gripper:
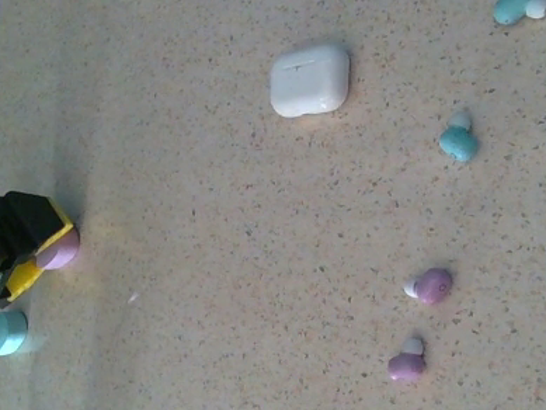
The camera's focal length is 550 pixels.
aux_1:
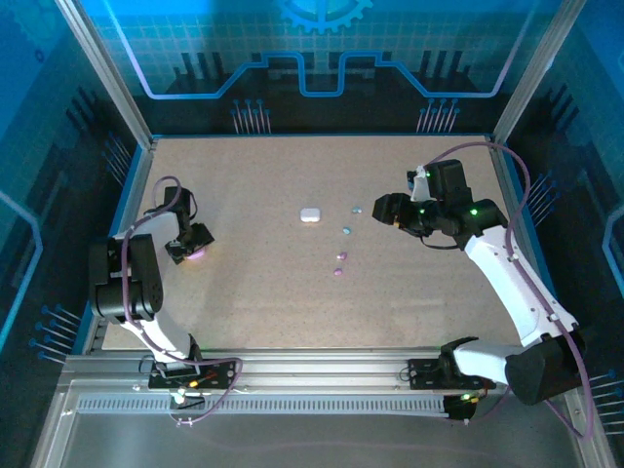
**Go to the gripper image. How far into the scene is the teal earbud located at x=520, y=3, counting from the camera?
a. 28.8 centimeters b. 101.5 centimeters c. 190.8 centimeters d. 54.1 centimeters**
a.

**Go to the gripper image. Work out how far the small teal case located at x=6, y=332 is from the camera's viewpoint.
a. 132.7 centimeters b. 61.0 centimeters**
b.

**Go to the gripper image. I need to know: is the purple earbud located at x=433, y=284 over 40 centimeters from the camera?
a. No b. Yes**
a.

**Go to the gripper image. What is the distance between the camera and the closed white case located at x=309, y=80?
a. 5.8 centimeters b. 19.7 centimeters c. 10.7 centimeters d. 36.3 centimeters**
d.

